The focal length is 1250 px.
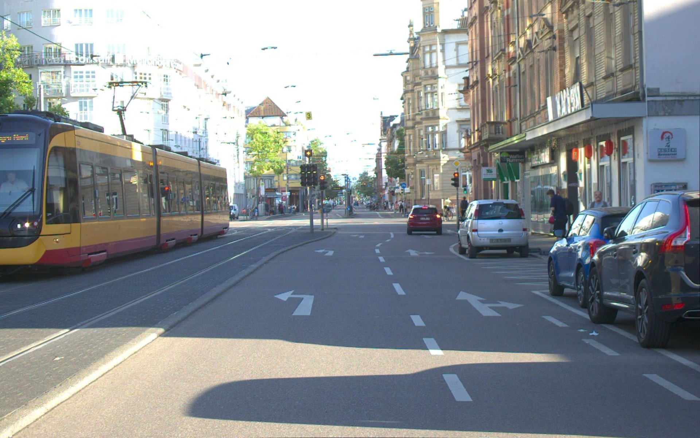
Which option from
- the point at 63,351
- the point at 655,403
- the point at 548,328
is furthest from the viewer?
the point at 548,328

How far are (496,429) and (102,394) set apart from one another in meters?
3.52

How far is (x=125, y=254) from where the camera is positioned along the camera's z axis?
3050 cm

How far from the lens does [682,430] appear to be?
9047 millimetres

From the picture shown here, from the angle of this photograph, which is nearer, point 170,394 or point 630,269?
point 170,394

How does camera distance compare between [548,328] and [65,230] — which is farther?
[65,230]

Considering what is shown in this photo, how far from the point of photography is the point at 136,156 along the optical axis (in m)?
32.8

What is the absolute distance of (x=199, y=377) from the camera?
1193 cm

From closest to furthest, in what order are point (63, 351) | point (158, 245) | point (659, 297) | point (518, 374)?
point (518, 374) → point (659, 297) → point (63, 351) → point (158, 245)

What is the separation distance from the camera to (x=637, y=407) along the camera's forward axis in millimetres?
10108

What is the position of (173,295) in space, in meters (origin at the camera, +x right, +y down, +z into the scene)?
(-3.08, 1.43, 22.15)

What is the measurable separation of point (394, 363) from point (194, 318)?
5252 mm

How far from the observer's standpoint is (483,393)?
10.8 meters

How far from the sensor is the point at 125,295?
21981 mm

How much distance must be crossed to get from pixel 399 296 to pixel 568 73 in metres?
25.2

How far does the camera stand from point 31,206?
2566cm

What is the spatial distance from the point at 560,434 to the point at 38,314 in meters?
11.7

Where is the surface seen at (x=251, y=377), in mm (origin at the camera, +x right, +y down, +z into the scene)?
(-910, 1530, 11821)

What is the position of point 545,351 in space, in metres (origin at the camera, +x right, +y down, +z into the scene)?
(2.21, 1.52, 13.98)

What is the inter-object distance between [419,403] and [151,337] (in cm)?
547

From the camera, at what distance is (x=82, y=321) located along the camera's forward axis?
1764 centimetres

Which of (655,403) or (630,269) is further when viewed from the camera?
(630,269)

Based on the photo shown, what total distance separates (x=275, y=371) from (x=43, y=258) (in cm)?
1398
